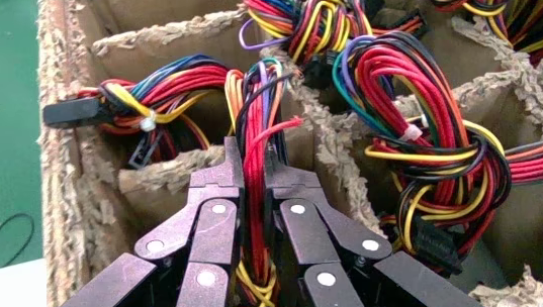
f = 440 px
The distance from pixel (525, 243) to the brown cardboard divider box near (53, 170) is two hundred eleven millimetres.
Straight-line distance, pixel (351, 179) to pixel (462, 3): one hundred six millimetres.
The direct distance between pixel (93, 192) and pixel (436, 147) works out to one hundred thirty millimetres.
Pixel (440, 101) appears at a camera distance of one hundred fifty-two millimetres.
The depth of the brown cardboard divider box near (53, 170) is one hundred sixty-two millimetres.
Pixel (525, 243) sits two hundred eighteen millimetres from the camera.
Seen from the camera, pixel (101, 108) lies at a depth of one hundred sixty-nine millimetres.
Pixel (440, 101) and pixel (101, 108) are one hundred twenty-four millimetres apart.
